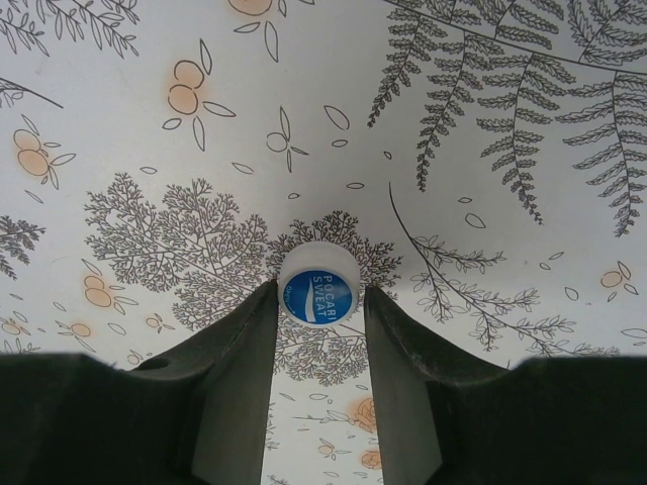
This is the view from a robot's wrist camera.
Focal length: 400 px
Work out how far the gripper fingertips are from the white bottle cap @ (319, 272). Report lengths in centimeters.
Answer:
1.5
